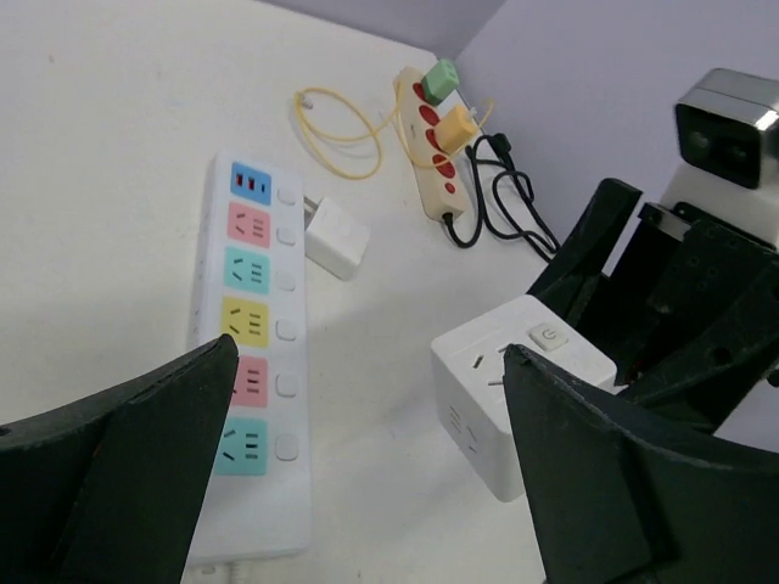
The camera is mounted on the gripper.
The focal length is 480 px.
Horizontal direction for moving the green plug at [442, 79] to the long white power strip at [250, 286]? (left/right)
Format: JSON Answer: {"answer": "left"}
What depth direction, closer to the camera or farther from it, takes the green plug at [442, 79] to the long white power strip at [250, 286]? Format: JSON Answer: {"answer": "closer"}
Is the yellow plug at [455, 128] a place that the long white power strip at [250, 286] reaches by moving closer to the camera or farther from the camera? Format: JSON Answer: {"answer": "farther"}
The white plug at [336, 237] stays where it is. Does the yellow plug at [455, 128] need to be moved left or right to reach it? Format: JSON Answer: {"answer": "left"}
Which way in the image, up or down, should the robot move the white plug at [336, 237] to put it at the green plug at [442, 79]? Format: JSON Answer: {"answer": "up"}
Does the width of the yellow plug at [455, 128] exceed 11 centimetres? Format: JSON Answer: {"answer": false}
Do you think the white plug at [336, 237] is too wide for the gripper fingers if they open to 7 centimetres? Format: JSON Answer: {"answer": false}
Down or up: in the picture, where is the white plug at [336, 237] compared with the yellow plug at [455, 128]? Format: JSON Answer: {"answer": "down"}
